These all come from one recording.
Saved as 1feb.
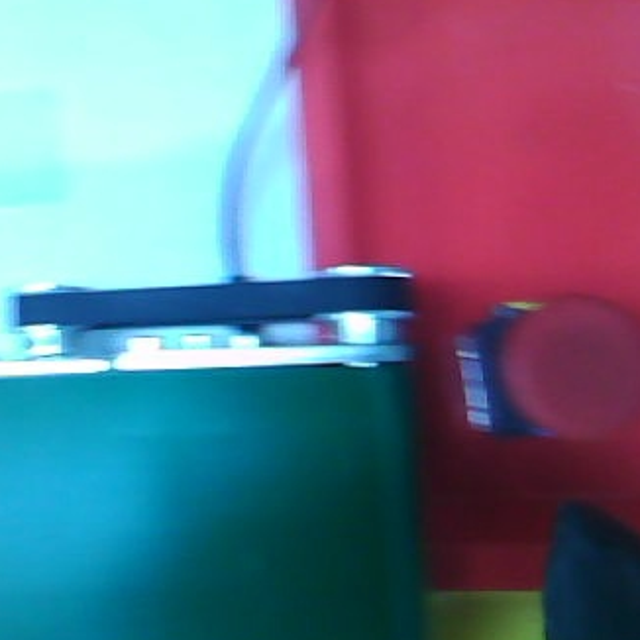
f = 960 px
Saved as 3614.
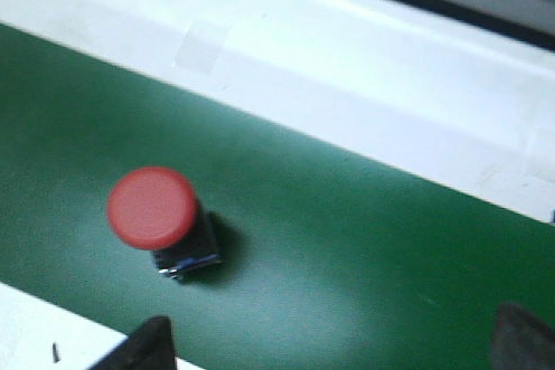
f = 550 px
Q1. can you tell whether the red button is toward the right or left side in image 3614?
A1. left

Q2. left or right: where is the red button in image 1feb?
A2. right

